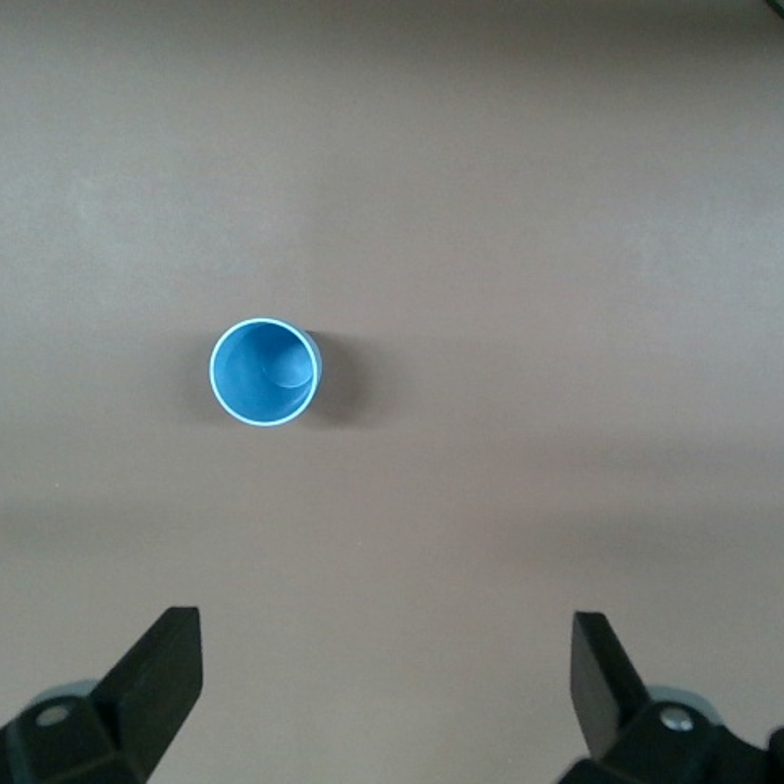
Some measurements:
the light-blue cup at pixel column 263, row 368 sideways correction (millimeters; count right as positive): -137
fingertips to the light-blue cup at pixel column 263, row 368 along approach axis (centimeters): 40.7
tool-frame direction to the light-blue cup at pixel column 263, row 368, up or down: up
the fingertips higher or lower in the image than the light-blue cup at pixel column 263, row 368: lower
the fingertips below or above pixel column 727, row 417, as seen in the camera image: below
